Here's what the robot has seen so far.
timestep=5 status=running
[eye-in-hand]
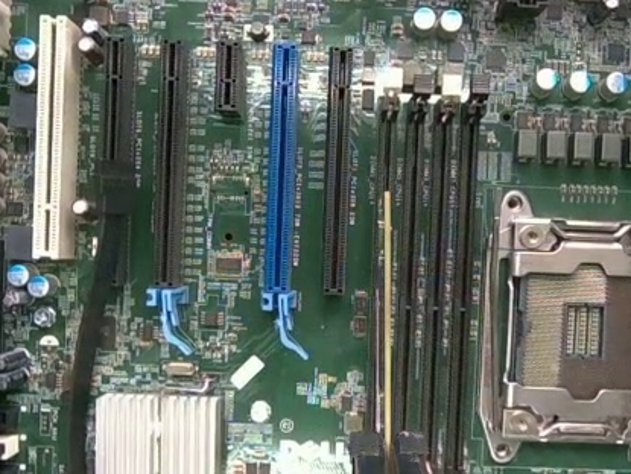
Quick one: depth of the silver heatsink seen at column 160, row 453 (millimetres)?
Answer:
220 mm
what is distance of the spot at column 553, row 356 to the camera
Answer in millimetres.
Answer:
219 mm
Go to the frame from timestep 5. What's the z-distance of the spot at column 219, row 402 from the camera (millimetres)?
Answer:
223 mm
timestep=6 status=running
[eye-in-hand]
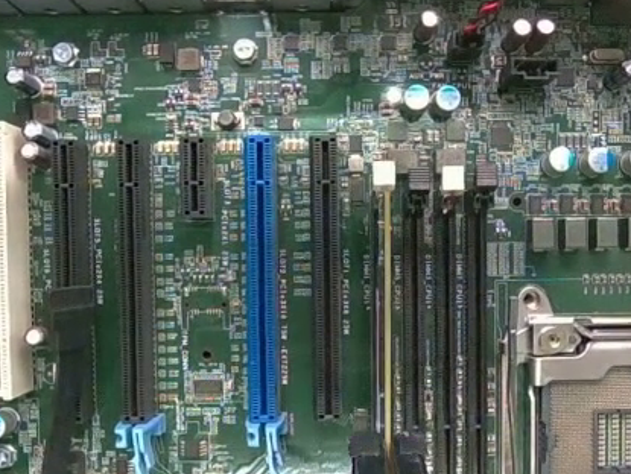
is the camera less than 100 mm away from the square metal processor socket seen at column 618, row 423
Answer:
no
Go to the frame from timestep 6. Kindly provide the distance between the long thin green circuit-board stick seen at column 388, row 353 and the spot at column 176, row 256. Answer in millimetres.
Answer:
76 mm
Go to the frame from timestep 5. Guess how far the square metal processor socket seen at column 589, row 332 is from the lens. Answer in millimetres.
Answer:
219 mm
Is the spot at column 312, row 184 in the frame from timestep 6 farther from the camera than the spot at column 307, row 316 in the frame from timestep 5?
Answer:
no
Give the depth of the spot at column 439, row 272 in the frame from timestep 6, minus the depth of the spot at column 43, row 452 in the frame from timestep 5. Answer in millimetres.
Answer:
-35 mm
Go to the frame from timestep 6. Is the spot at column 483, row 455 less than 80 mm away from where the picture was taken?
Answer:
no
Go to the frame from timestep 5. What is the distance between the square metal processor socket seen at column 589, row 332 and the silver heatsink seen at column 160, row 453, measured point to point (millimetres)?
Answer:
167 mm
